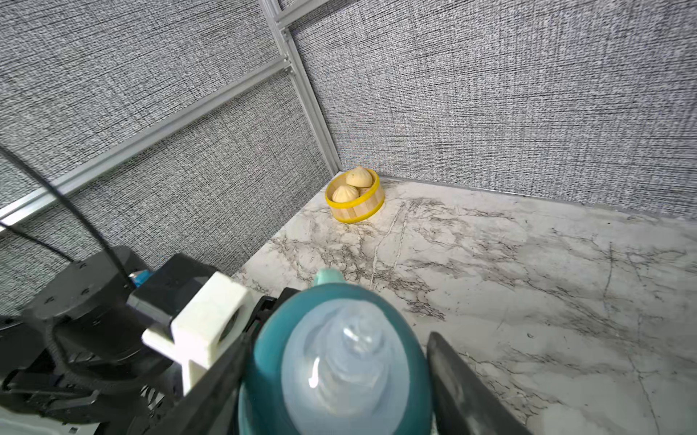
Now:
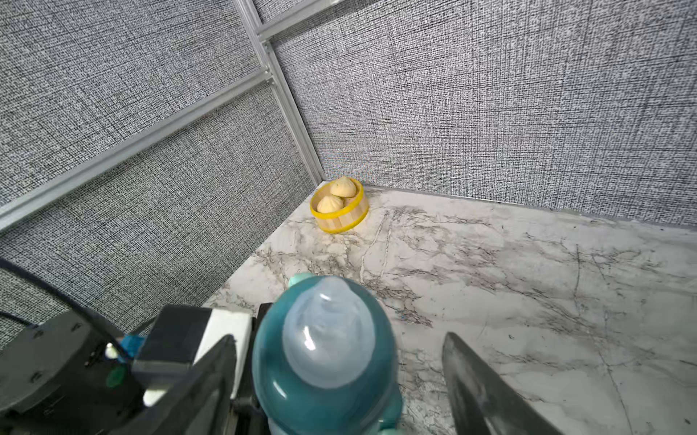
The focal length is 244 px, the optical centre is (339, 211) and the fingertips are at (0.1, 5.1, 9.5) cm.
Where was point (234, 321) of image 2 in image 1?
[232, 289]
